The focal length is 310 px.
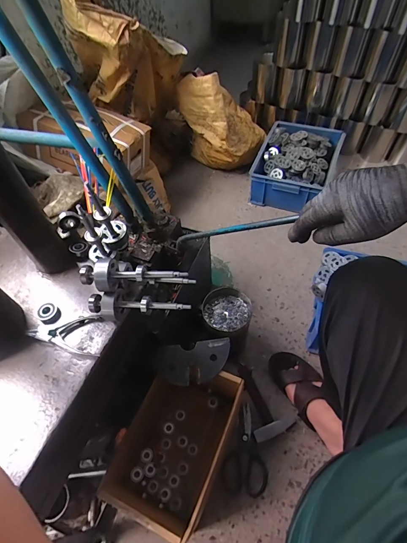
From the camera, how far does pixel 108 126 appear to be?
1.05 metres

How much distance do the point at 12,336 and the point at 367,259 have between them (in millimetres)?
579

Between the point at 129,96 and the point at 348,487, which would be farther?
the point at 129,96

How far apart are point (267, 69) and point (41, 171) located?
1.10 m

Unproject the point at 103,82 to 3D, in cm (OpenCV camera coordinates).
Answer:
(-35.9, -67.5, 111.3)

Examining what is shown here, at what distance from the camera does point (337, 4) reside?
1.16m

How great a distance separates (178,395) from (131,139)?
0.81 m

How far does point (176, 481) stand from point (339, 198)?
727 mm

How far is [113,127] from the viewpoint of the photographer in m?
1.05

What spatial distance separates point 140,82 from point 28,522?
1209mm

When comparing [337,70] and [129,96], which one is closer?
[129,96]

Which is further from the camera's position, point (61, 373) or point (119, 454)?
point (119, 454)

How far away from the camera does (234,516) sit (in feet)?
2.38

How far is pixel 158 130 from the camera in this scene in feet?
4.57

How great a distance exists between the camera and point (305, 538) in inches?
14.31

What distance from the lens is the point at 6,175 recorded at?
1.409 ft

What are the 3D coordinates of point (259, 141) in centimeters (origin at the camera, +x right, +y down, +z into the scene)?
(25.4, -58.7, 139.9)

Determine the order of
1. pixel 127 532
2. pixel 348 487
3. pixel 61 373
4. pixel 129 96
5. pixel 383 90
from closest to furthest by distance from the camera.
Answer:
pixel 348 487 → pixel 61 373 → pixel 127 532 → pixel 129 96 → pixel 383 90

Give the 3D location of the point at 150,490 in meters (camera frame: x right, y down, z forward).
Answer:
(-0.125, 0.513, 0.728)

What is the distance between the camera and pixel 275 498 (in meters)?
0.74

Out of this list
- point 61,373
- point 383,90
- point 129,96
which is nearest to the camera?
point 61,373

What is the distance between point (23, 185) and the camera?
1.530ft

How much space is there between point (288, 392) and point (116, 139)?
92.4cm
